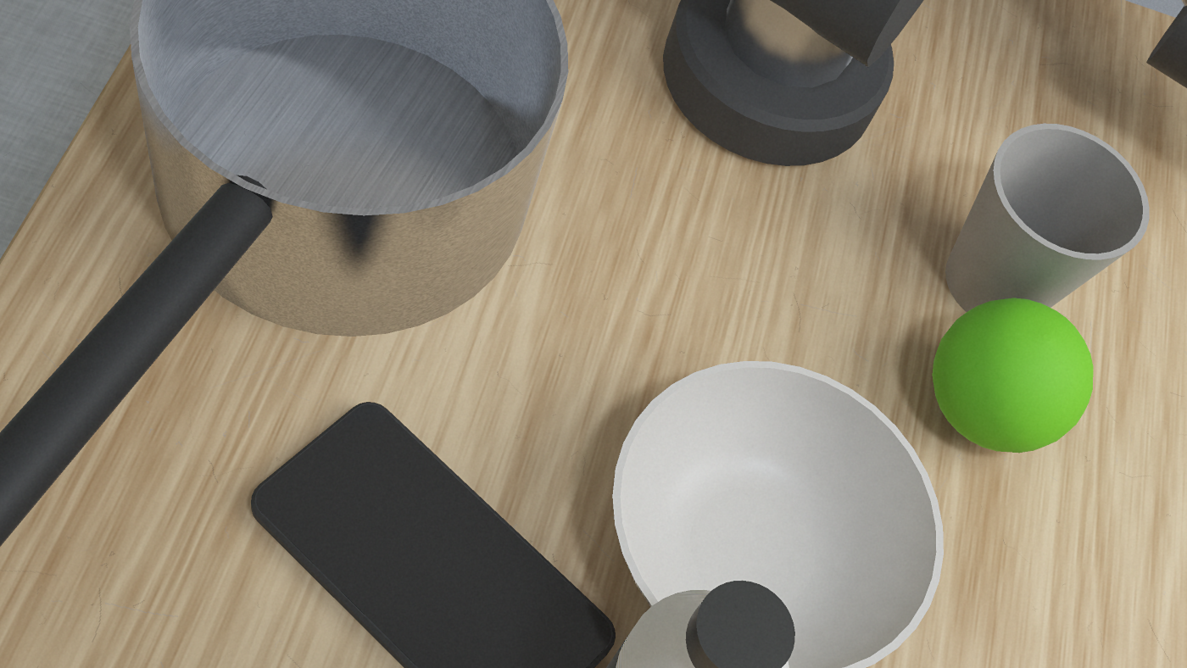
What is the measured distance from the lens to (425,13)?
2.161 ft

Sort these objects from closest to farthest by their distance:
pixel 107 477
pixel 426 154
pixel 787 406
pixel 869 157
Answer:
pixel 107 477, pixel 787 406, pixel 426 154, pixel 869 157

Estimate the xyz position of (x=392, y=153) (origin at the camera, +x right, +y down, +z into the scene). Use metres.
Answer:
(-0.091, -0.082, 0.649)

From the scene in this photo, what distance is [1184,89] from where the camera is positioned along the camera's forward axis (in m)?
0.77

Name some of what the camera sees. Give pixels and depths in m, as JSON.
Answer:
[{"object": "cup", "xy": [1056, 204], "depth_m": 0.664}, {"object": "ball", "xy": [1012, 375], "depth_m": 0.585}]

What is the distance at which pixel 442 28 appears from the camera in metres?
0.66

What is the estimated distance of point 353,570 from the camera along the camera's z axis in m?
0.54

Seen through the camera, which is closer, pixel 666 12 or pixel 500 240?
pixel 500 240

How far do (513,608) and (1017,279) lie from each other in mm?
265

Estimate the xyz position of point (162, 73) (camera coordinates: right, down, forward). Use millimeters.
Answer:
(-181, -110, 600)

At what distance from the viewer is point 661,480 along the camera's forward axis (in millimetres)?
583

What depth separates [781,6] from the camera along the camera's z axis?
63.3cm

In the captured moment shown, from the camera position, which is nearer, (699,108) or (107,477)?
(107,477)

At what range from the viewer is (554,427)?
1.969 feet

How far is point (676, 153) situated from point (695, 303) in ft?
0.27

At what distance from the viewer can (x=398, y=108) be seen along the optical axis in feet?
2.17

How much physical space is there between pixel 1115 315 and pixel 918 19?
7.54 inches

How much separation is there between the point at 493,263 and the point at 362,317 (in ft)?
0.20
